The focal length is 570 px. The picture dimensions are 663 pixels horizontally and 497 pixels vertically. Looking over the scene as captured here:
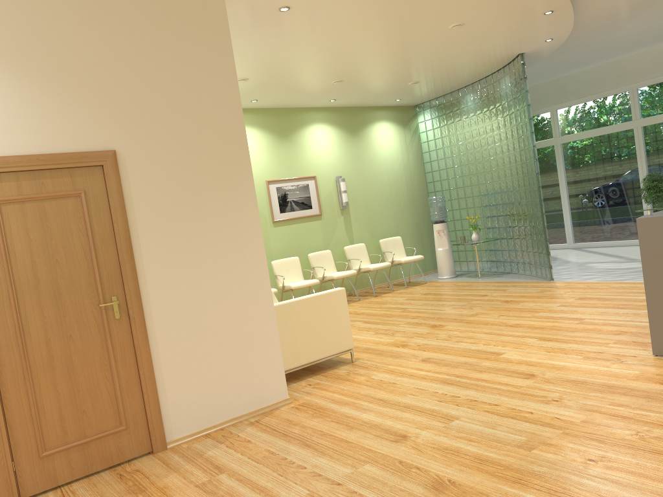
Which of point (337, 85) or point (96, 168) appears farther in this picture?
point (337, 85)

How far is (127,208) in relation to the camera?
3.97 metres

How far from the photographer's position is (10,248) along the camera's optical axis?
355 cm

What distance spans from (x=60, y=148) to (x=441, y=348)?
12.4 feet

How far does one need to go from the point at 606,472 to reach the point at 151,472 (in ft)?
8.75

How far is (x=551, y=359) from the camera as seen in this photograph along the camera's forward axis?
4.75 m

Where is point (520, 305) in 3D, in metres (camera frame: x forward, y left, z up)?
(7.08, -2.33, -0.71)

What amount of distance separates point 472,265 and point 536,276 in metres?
1.83

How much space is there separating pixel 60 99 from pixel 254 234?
5.41ft

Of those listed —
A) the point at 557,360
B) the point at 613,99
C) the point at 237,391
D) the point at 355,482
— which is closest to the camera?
the point at 355,482

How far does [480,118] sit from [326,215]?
3.16 m

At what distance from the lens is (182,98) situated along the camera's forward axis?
424 cm

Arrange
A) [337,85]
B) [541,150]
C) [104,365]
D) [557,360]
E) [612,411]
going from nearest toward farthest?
[612,411]
[104,365]
[557,360]
[337,85]
[541,150]

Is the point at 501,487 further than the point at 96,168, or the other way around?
the point at 96,168

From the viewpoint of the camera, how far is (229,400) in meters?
4.35

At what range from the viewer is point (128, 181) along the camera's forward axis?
13.1 feet

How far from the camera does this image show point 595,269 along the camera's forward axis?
8925 millimetres

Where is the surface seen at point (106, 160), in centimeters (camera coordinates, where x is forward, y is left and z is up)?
(388, 152, 60)

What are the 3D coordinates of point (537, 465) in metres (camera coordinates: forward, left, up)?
(3.00, -1.08, -1.13)

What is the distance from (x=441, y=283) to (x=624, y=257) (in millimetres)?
3111

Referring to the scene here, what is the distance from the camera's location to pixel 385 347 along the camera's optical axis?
6006 mm

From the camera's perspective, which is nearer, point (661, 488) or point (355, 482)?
point (661, 488)

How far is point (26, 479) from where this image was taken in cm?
355
